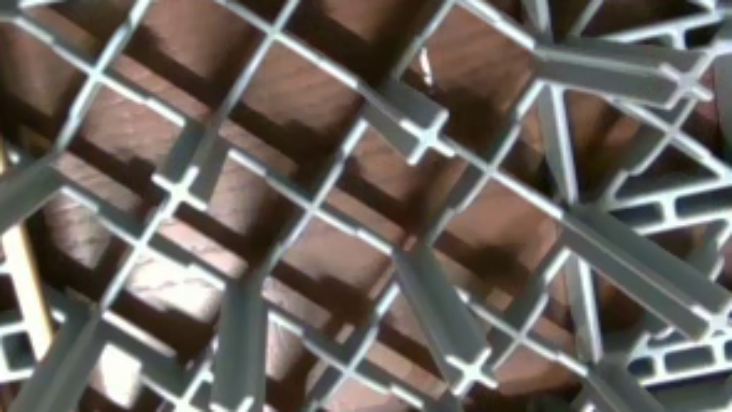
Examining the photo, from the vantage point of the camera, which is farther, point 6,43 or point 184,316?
point 184,316

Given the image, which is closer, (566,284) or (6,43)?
(6,43)

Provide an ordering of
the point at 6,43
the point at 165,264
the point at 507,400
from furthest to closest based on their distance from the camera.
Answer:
the point at 507,400 > the point at 165,264 > the point at 6,43

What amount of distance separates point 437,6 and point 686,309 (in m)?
0.103

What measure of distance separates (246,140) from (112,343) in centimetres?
7.9

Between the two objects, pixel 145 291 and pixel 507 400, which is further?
pixel 507 400

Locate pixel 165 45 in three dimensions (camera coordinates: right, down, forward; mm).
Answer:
(-64, -51, 249)

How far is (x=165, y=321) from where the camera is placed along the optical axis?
0.272 meters

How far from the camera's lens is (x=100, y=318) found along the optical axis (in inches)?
9.84

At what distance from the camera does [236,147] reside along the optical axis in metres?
0.248

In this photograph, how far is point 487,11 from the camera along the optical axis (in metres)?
0.238

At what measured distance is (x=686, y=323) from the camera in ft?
0.647

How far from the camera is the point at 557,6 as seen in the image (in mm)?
260

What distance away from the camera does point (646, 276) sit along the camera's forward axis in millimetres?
218

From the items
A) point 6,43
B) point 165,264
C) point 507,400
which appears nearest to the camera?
point 6,43

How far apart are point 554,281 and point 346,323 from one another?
0.069m

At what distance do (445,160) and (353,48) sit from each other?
0.047 metres

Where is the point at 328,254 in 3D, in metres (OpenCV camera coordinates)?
(-0.013, 0.016, 0.272)

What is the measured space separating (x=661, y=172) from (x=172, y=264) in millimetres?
155

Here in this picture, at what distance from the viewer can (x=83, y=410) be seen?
0.274 m

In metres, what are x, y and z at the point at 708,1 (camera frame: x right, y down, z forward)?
(0.098, -0.060, 0.249)

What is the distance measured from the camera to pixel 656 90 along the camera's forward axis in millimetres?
192

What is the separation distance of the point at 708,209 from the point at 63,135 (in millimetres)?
198
